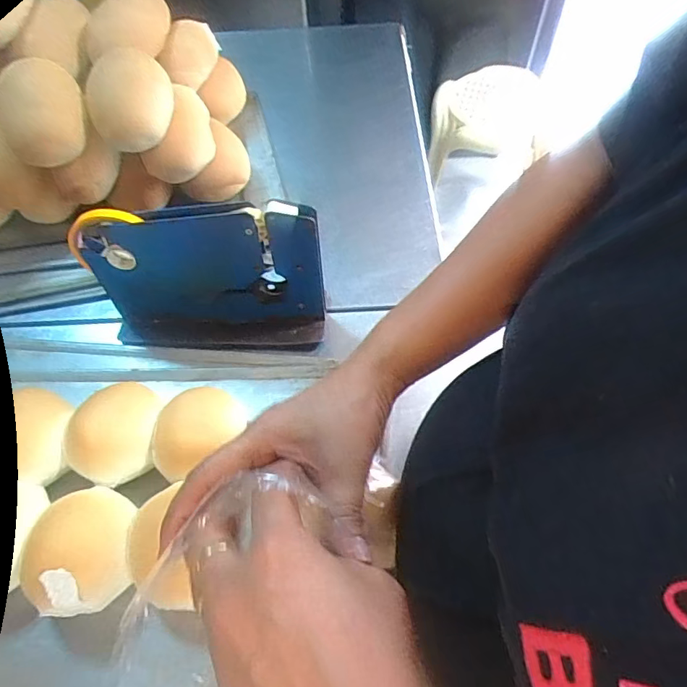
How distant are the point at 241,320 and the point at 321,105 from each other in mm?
426

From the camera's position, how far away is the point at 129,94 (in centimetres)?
50.4

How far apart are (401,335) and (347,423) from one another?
63mm

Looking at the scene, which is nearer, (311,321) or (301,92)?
(311,321)

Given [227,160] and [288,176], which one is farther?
[288,176]

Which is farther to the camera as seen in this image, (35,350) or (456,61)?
(456,61)

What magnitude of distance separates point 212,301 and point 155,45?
360 millimetres

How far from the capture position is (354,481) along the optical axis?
0.259m

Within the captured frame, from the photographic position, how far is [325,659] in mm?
169

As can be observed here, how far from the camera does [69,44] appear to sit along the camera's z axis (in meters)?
0.627

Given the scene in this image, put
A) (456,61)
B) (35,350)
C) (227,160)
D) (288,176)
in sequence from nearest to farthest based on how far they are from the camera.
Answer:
(35,350)
(227,160)
(288,176)
(456,61)

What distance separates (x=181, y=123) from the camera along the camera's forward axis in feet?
1.706

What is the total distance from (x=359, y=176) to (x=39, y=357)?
1.416 ft

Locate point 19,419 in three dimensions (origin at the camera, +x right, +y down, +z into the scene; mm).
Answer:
(-286, 68, 441)

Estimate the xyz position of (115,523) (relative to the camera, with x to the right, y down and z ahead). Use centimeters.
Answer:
(-17.9, 14.1, 39.2)

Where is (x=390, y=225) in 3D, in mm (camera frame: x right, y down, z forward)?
(56, -142, 603)

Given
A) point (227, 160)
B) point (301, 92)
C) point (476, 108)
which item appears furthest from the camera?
point (476, 108)

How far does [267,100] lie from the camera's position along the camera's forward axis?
0.732 metres

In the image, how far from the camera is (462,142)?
1.248 meters

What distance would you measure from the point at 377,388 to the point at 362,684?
0.147 meters

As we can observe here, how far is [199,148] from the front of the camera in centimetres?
54.6

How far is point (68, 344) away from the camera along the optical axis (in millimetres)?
519

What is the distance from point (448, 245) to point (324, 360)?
3.532 feet
